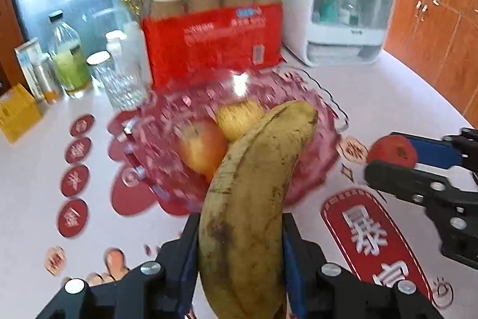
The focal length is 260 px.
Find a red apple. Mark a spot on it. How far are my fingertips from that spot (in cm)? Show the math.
Where the fingertips would meet: at (236, 222), depth ≈ 13.1 cm
Red apple: at (201, 150), depth ≈ 31.4 cm
Ahead = object depth − fingertip depth = 31.4 − 13.1 = 18.3 cm
Right of the fingertips ≈ -4.2 cm
Down from the fingertips ≈ -4.1 cm
Distance = √(ahead² + right² + down²) = √(18.3² + (-4.2)² + (-4.1)²) = 19.2 cm
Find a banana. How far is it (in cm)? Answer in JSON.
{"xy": [241, 268], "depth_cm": 8.8}
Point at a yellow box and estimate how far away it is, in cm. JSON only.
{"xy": [20, 115], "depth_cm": 40.0}
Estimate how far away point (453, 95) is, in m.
1.361
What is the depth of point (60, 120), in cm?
44.4
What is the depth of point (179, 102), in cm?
39.5
